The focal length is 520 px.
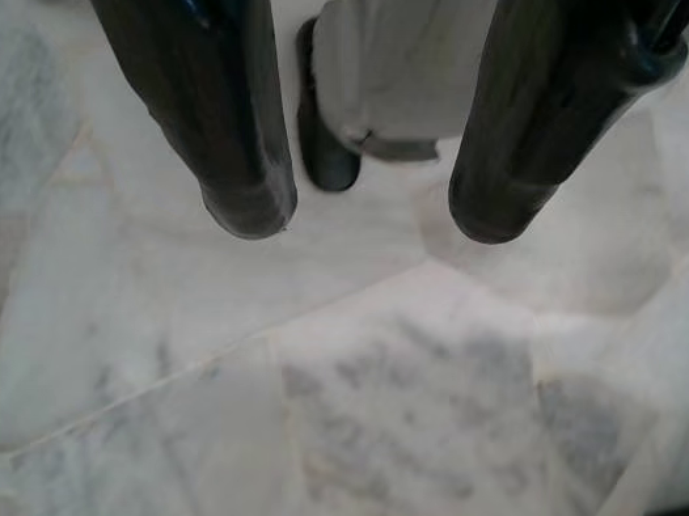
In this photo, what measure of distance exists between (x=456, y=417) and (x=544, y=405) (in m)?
0.117

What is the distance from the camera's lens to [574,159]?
6.9 centimetres

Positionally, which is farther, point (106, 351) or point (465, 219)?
point (106, 351)

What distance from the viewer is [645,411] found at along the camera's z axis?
0.676m

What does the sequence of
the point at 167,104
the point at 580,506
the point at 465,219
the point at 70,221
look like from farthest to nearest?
the point at 580,506 → the point at 70,221 → the point at 465,219 → the point at 167,104

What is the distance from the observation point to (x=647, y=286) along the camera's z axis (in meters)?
0.658

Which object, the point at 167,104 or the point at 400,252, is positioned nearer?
the point at 167,104

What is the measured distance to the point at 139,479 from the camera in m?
0.611

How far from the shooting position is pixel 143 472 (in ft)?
2.003

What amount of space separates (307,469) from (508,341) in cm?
29.2

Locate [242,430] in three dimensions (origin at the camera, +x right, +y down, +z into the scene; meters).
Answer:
(-0.118, 0.202, 0.617)

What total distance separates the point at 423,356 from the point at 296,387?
157mm

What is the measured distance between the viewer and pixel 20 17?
557 millimetres

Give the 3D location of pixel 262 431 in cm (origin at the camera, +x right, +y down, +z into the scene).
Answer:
(-9.5, 20.4, 61.9)

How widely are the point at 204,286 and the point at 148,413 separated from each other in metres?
0.160

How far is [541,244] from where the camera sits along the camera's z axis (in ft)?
2.087

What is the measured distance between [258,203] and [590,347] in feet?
2.202

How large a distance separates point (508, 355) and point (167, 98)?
0.641 m

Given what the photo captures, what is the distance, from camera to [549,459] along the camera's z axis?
0.663m

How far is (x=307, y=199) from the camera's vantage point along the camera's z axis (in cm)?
60.3

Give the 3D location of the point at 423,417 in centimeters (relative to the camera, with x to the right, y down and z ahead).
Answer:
(9.8, 19.6, 63.8)

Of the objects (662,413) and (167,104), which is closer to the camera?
(167,104)

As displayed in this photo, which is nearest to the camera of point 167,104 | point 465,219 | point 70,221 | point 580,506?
point 167,104
